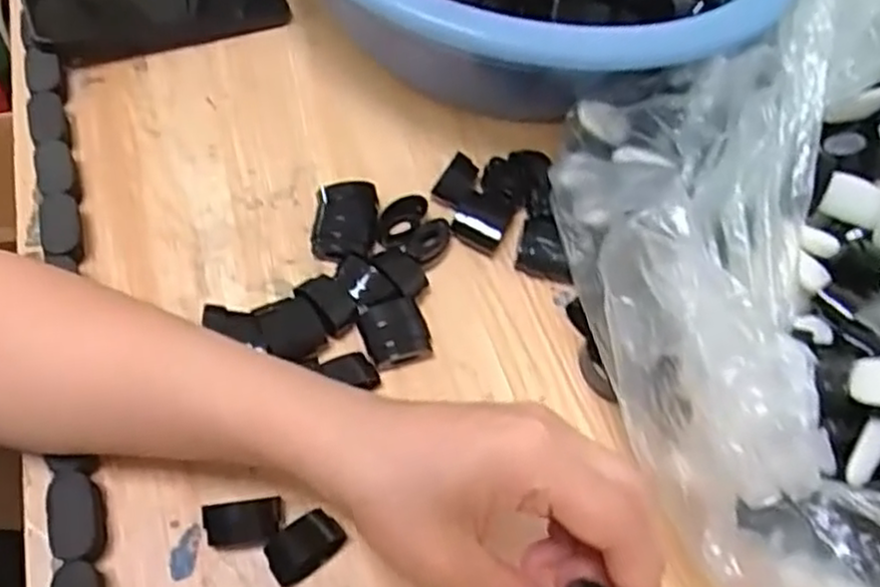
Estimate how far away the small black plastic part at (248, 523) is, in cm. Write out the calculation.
Edges: (203, 528), (284, 518)
Actual span ~ 3.6 cm
Span in the image = sqrt((284 - 203)**2 + (528 - 518)**2) = 82 px
Focal length ~ 720 px
Depth = focal length * actual span / span in the image = 720 * 3.6 / 82 = 31.6 cm
